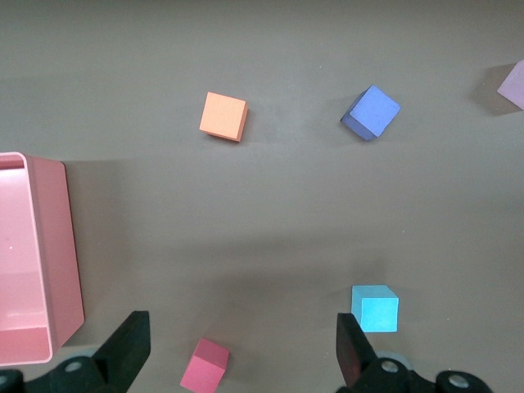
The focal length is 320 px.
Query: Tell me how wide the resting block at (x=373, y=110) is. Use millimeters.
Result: I'd put it at 61 mm.
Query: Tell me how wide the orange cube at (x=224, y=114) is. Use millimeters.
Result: I'd put it at 65 mm.
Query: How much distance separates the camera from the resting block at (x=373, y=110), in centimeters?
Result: About 48.8 cm.
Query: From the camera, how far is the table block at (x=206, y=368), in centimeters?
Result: 52.6 cm or so.
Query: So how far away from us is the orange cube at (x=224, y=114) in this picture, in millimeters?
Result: 487 mm from the camera.
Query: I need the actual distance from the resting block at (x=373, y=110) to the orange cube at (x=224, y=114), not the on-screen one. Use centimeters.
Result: Roughly 23.0 cm.
